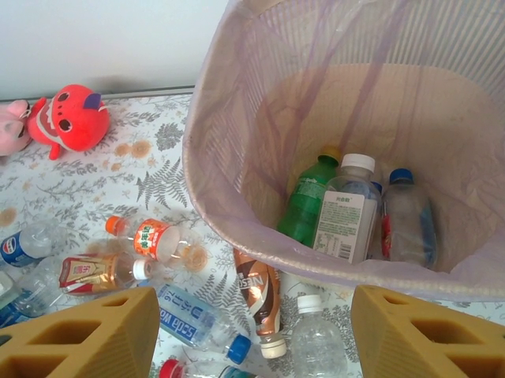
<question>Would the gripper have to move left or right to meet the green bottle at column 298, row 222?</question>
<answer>right</answer>
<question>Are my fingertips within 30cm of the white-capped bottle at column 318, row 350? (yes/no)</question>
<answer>no</answer>
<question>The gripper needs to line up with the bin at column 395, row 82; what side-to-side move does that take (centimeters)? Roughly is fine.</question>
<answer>15 to the right</answer>
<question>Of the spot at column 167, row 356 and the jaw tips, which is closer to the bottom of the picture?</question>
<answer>the spot at column 167, row 356</answer>
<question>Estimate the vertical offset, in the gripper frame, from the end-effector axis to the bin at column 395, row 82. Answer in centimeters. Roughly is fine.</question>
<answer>3 up</answer>
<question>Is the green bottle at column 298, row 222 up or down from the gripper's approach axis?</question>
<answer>down</answer>
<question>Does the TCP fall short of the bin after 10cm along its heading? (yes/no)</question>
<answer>yes</answer>
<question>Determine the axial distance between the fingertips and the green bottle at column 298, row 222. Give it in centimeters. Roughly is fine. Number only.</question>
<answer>29</answer>
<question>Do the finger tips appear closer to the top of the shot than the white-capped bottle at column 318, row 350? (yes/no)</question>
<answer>yes</answer>
